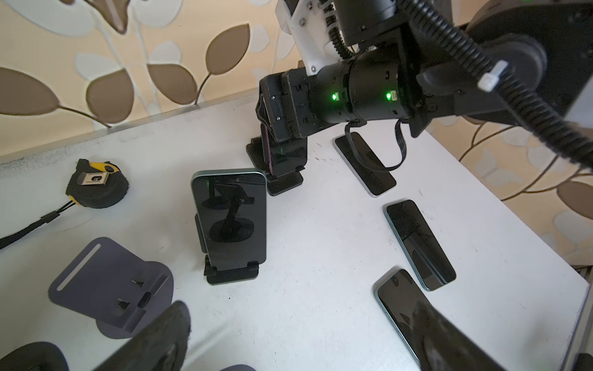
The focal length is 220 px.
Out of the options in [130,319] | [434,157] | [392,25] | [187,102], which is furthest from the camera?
[434,157]

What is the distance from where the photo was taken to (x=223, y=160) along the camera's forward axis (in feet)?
1.368

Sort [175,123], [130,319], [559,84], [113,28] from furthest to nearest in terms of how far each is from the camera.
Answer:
[175,123], [113,28], [130,319], [559,84]

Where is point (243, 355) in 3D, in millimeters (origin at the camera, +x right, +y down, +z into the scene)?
(-66, 197, 279)

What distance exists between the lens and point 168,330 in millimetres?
81

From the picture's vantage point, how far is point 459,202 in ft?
1.539

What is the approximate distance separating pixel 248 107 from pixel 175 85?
0.473 feet

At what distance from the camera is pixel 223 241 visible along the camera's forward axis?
0.877ft

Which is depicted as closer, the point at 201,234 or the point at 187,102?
the point at 201,234

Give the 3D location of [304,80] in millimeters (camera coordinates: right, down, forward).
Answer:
(9, -105, 240)

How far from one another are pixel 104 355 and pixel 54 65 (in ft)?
1.221

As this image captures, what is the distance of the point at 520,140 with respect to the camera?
48.4cm

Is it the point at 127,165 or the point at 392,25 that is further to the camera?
the point at 127,165

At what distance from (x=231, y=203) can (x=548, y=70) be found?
9.59 inches

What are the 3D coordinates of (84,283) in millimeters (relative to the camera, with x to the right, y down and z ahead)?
(-192, 83, 207)

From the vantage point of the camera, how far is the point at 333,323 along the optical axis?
31.3 cm

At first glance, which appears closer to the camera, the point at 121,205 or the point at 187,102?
the point at 121,205

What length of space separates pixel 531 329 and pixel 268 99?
1.737 ft

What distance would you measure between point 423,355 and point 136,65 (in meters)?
0.507

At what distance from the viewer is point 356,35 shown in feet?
0.529

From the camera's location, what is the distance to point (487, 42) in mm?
119

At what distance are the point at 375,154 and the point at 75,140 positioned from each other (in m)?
0.565

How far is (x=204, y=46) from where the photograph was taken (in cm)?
42.7
